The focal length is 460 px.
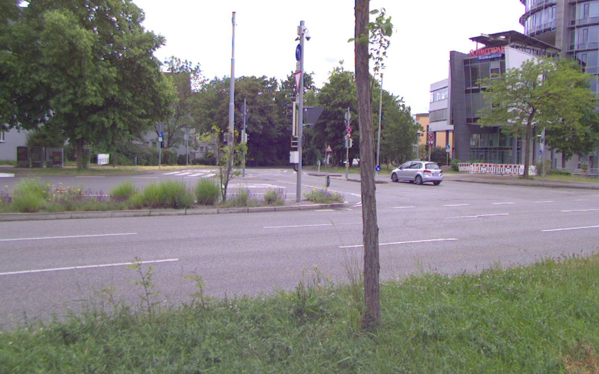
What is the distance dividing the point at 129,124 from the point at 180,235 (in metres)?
23.3

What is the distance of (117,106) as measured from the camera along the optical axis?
2822cm

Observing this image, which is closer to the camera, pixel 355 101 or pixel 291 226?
pixel 355 101

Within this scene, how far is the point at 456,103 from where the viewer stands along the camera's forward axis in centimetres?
5964

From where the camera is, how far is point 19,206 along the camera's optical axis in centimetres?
1154

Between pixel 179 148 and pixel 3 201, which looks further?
pixel 179 148

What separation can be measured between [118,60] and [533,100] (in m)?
32.8

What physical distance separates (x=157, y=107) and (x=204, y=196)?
18083 millimetres

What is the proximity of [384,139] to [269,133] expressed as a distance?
23.0 m

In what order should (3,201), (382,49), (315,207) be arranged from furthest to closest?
(315,207) > (3,201) > (382,49)

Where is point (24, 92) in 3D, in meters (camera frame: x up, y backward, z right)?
(5.56, -27.33, -16.83)

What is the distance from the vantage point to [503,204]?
18.5 metres

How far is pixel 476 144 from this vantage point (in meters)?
70.3

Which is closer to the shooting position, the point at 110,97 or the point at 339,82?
the point at 110,97

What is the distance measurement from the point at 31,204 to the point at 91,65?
17000 millimetres

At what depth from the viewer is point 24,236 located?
9.07 m

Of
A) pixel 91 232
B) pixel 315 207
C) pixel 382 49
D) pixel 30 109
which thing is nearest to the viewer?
pixel 382 49

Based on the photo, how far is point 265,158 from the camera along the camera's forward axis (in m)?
71.6

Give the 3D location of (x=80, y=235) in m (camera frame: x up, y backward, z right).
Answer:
(-0.94, -9.16, -4.40)

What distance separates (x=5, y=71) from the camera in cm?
2550

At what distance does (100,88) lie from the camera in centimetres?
2620

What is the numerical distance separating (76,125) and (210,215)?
62.4ft

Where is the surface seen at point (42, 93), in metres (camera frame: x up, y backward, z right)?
(5.26, -26.32, -15.11)
